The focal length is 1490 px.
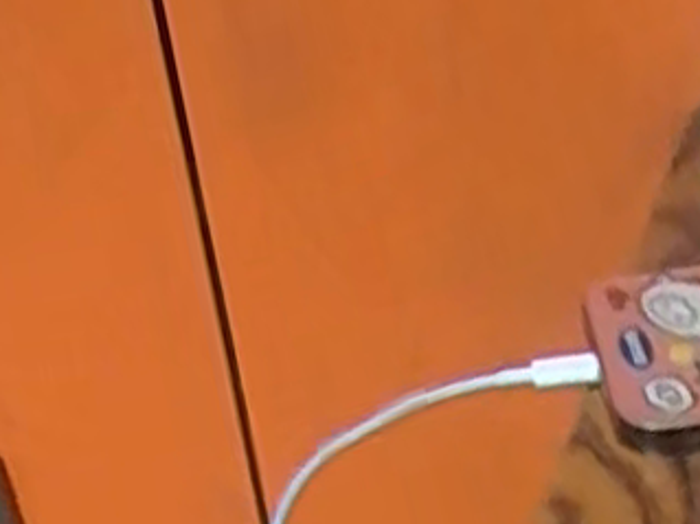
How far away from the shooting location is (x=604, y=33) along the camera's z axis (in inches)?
19.99

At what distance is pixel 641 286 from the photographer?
0.39 meters

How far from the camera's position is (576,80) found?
51.9 centimetres

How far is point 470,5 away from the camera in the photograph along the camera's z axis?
425mm

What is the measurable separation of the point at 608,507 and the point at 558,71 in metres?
0.21

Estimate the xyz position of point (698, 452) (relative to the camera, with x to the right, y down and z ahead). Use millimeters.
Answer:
(82, 45, 345)

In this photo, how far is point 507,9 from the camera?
44.9 cm

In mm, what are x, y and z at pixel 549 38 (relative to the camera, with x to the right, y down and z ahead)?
(65, -73, 484)

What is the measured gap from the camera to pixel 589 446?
13.86 inches

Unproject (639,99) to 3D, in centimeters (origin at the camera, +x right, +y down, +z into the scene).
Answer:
(11.0, -6.2, 56.0)

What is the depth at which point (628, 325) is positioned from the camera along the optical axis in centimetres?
37.3

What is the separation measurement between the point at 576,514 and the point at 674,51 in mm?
262

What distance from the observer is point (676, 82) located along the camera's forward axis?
567mm

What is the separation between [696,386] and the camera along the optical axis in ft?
1.16
